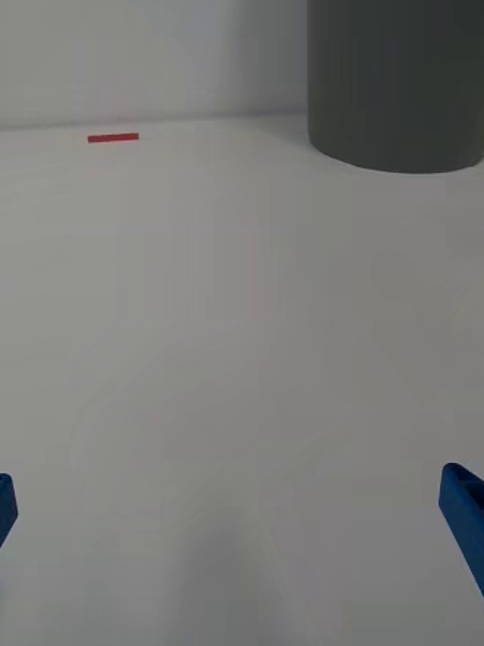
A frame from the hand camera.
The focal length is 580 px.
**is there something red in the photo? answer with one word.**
yes

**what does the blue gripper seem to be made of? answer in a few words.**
probably plastic

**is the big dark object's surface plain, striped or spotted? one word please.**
plain

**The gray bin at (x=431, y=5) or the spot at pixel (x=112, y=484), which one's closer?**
The closer one is the spot at pixel (x=112, y=484).

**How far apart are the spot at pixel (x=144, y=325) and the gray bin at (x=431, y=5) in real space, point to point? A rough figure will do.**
I get 30 centimetres.

